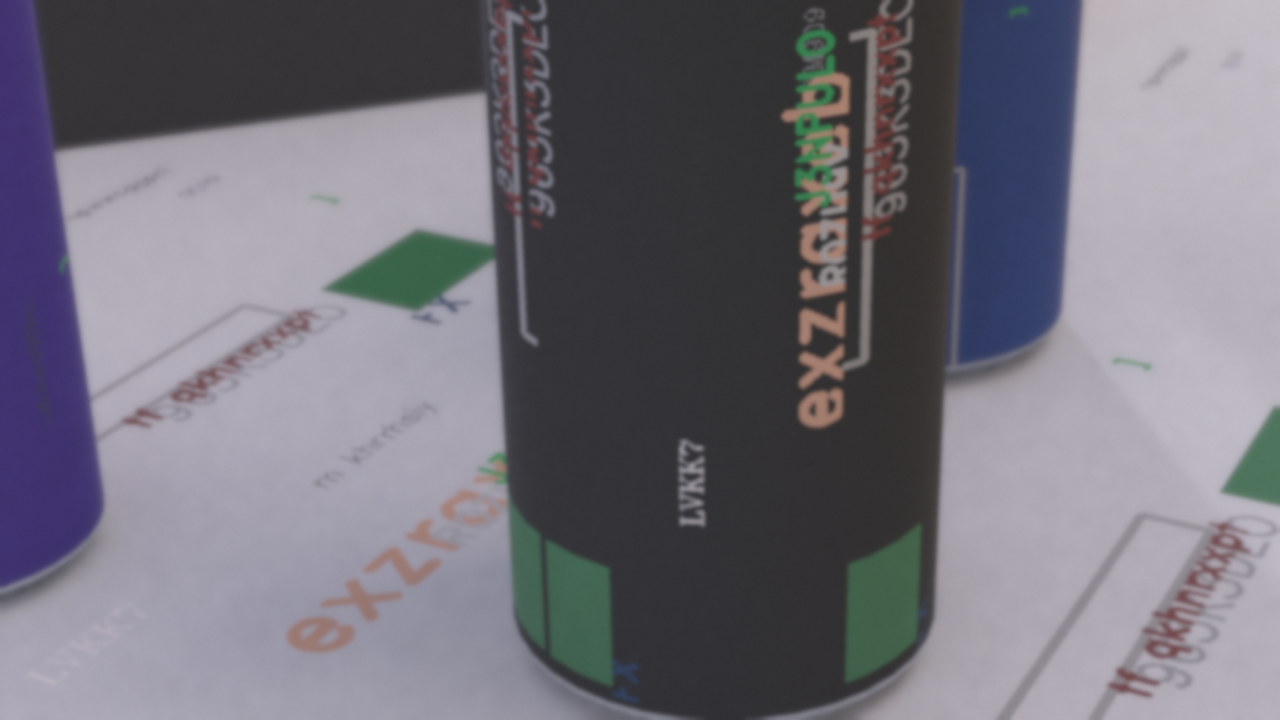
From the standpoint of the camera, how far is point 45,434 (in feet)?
1.175

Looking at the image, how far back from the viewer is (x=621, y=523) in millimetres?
314

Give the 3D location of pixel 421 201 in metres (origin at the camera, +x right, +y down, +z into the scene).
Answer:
(-0.050, -0.036, 0.517)

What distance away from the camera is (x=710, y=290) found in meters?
0.294

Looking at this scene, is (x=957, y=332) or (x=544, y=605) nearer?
(x=544, y=605)

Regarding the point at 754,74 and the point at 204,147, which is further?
the point at 204,147

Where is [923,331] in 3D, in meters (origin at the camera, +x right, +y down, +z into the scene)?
(0.039, -0.004, 0.312)

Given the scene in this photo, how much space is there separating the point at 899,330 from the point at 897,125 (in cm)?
3.0

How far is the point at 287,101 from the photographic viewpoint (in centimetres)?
56.5

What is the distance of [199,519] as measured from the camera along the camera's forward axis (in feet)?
1.275

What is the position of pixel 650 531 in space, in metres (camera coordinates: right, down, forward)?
(0.001, 0.024, 0.312)

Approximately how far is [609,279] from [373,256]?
19.9 centimetres

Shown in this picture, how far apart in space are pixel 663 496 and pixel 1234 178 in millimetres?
256

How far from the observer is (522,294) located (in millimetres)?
311

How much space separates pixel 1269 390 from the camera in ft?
1.390

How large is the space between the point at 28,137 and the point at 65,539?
68 mm

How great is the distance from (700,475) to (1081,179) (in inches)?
9.48

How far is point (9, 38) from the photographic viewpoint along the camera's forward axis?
1.097 feet

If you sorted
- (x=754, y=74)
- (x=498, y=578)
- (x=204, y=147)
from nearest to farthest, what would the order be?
(x=754, y=74), (x=498, y=578), (x=204, y=147)

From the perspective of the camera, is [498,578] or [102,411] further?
[102,411]

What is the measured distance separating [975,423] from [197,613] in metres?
0.146

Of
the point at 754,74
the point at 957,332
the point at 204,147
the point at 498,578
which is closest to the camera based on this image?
the point at 754,74

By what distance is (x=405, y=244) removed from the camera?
1.622ft
